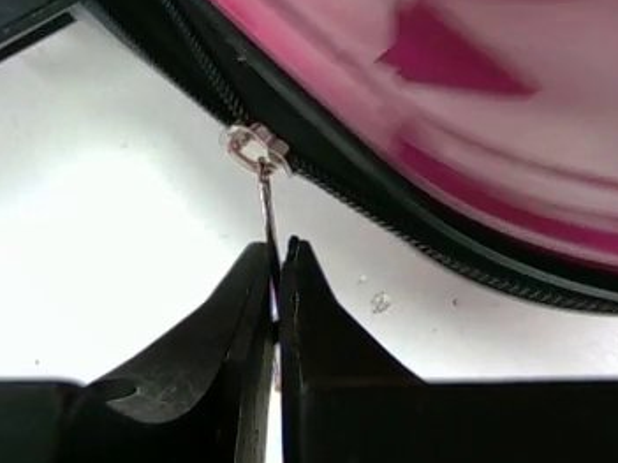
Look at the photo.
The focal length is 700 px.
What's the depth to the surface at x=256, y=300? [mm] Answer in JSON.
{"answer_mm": 109}
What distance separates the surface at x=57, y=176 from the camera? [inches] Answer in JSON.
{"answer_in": 11.8}
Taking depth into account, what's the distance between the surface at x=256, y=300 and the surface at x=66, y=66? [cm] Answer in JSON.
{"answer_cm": 23.7}
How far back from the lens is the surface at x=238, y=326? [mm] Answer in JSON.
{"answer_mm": 97}
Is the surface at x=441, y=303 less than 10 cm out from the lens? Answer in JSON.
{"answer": false}
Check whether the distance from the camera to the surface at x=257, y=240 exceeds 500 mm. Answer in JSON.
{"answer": false}
